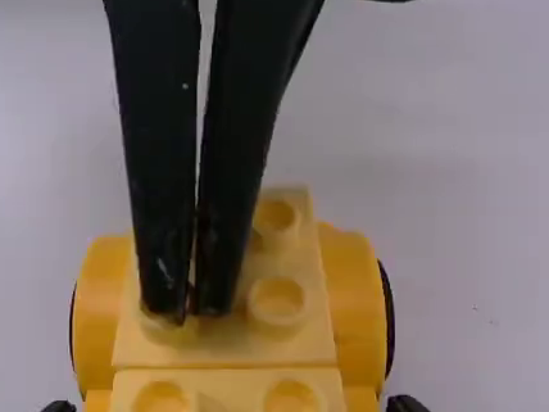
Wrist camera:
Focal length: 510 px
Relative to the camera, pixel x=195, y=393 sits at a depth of 6.4 cm.
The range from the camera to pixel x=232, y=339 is 7.1 cm.
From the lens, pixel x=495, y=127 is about 18.2 cm away.
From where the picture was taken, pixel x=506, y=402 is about 11.0 cm away.
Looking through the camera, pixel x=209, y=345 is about 7.0 cm away.
